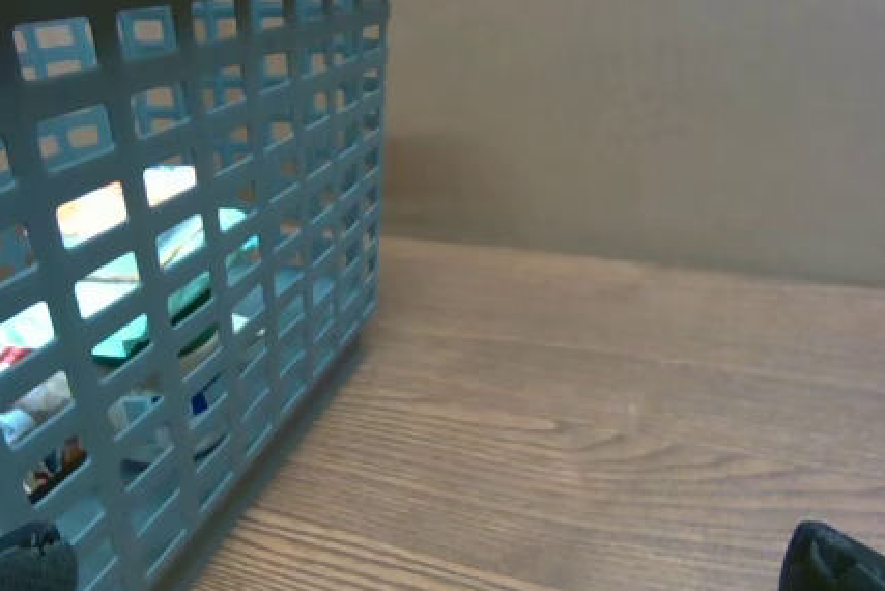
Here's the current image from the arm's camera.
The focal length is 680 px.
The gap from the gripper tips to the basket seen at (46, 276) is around 14.7 centimeters.
